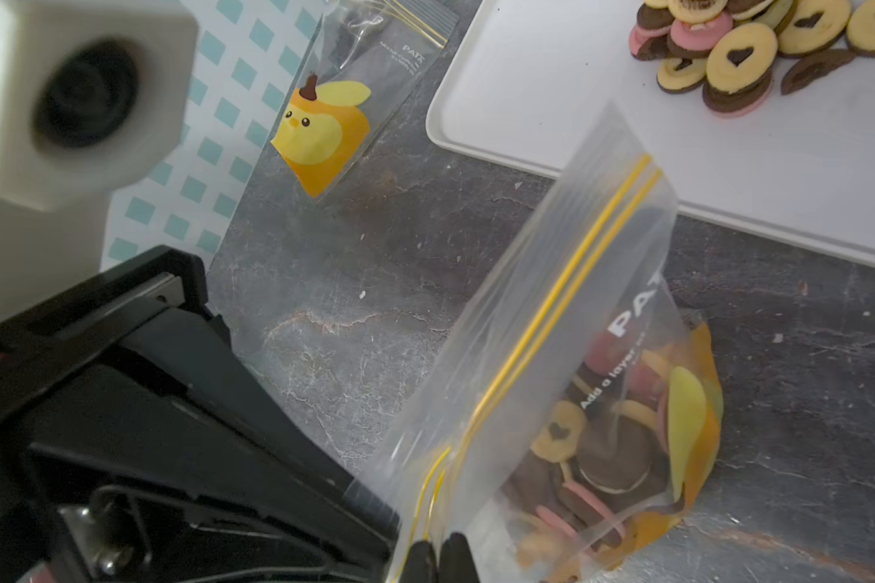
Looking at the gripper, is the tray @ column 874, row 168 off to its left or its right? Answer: Right!
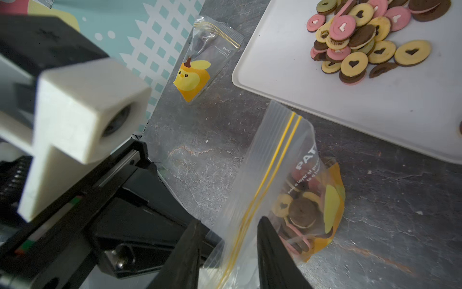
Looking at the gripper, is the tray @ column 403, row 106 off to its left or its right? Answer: Right!
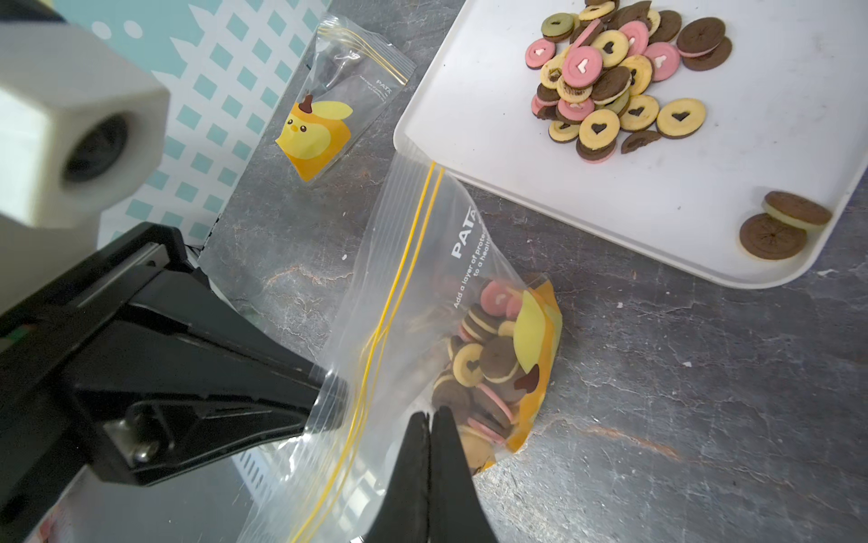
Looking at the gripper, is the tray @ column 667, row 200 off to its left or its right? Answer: Right!
